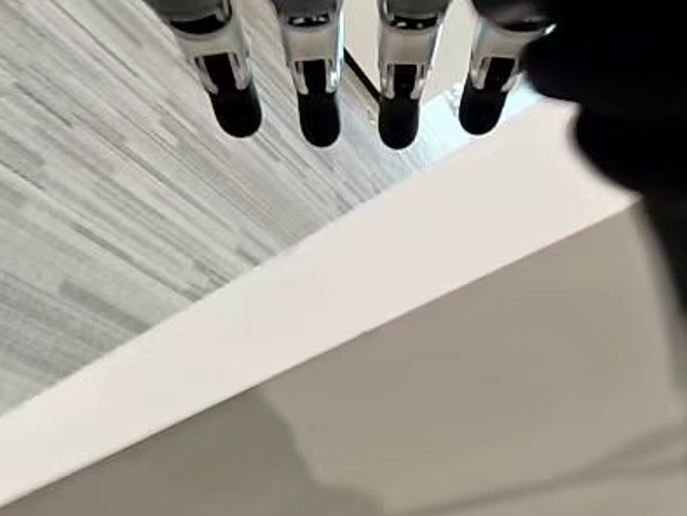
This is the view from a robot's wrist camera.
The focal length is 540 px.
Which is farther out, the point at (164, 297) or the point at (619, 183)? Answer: The point at (164, 297)
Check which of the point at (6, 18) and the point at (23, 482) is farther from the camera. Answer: The point at (6, 18)
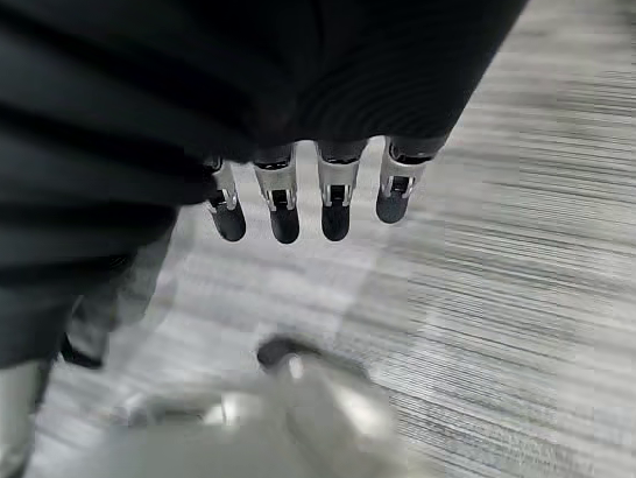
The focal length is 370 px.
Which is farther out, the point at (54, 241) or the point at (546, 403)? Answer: The point at (546, 403)
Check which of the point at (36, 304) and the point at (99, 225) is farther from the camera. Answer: The point at (36, 304)
